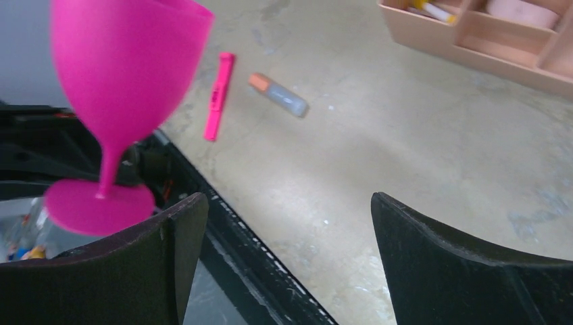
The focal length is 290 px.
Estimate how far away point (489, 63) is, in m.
0.318
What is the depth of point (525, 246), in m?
0.312
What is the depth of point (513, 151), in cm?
32.3
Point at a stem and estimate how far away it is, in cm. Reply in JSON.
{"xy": [112, 154], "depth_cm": 20.9}
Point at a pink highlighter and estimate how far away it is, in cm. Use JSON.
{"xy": [228, 57], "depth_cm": 51.7}
